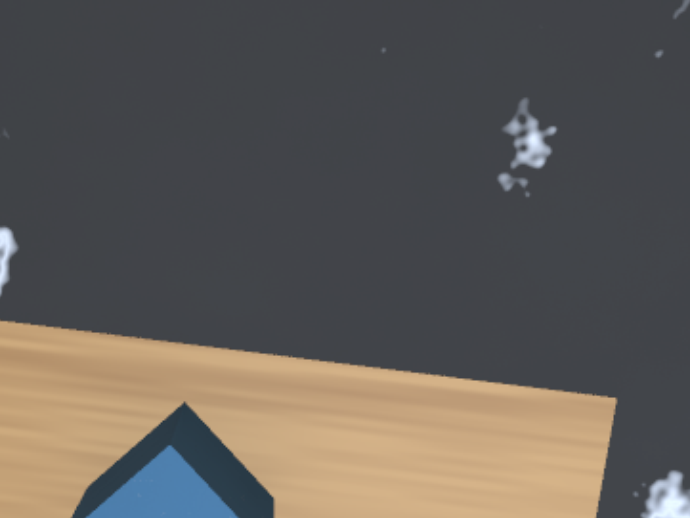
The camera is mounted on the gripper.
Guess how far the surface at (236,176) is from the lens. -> ~265 mm
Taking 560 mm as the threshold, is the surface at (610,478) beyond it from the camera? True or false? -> false
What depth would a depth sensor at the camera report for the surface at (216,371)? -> ~271 mm
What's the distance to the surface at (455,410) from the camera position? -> ~277 mm
